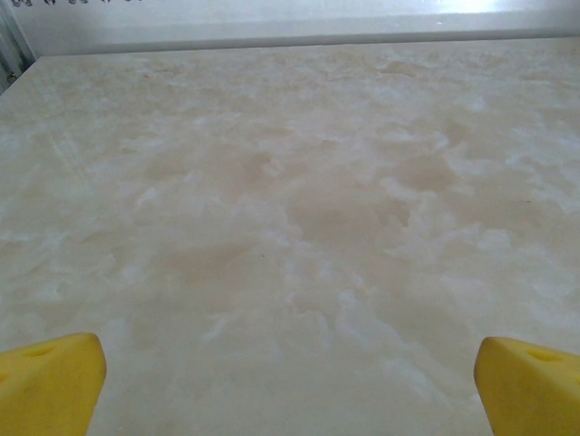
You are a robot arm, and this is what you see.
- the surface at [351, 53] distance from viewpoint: 36.5 centimetres
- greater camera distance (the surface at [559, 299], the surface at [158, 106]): The surface at [158, 106]
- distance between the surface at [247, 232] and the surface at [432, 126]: 16.3 centimetres
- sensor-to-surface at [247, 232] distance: 21.3 centimetres
